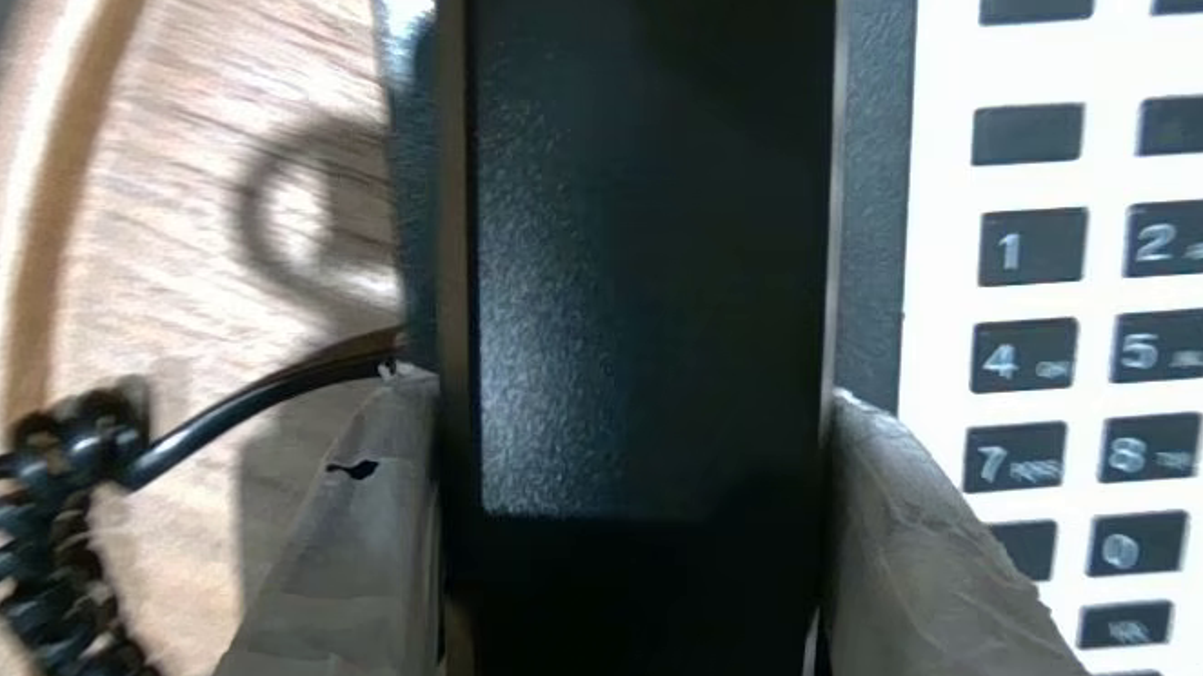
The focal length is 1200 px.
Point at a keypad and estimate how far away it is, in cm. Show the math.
Pixel: (1033, 238)
Edge pixels: (980, 248), (1083, 248)
Size in pixels = 1083 - 980 = 103 px
True size ≈ 1.4 cm
Distance = focal length · true size / size in pixels = 1200 · 1.4 / 103 = 16.3 cm
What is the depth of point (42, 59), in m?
0.195
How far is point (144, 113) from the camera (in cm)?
20.0
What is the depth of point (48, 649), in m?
0.207
